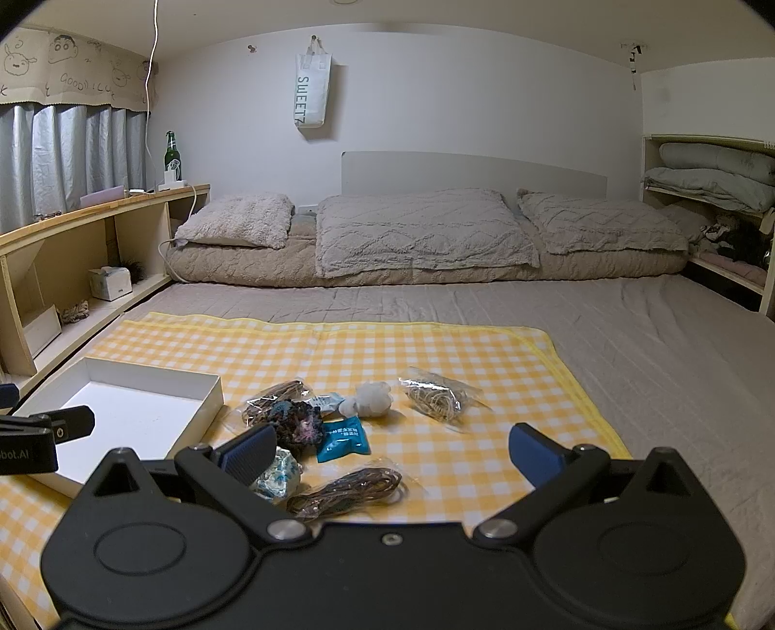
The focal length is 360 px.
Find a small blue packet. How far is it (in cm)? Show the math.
Position in the image: (343, 436)
Endpoints: (321, 442), (365, 434)
Size in pixels = √((365 − 321)² + (442 − 434)²) = 45 px
Actual size ≈ 5.7 cm
Depth = focal length × actual size / size in pixels = 360 × 5.7 / 45 = 45.6 cm
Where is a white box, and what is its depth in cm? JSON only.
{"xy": [154, 412], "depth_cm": 46.0}
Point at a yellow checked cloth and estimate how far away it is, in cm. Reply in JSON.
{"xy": [466, 475], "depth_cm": 39.1}
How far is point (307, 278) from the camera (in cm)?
102.6
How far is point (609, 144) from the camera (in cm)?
124.9
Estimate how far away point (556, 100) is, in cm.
117.1
